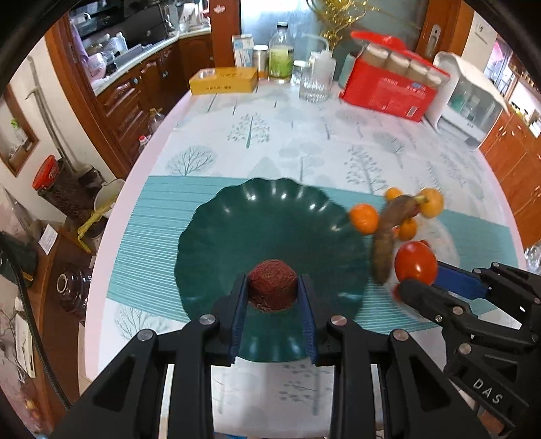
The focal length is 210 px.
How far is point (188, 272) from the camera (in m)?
0.236
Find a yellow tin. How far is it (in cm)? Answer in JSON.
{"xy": [222, 80], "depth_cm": 44.4}
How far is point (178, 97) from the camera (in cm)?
157.6
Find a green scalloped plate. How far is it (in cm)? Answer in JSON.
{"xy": [271, 230], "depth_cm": 28.1}
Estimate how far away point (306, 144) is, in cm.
37.5
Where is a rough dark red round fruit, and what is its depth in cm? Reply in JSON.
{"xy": [273, 285], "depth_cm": 11.4}
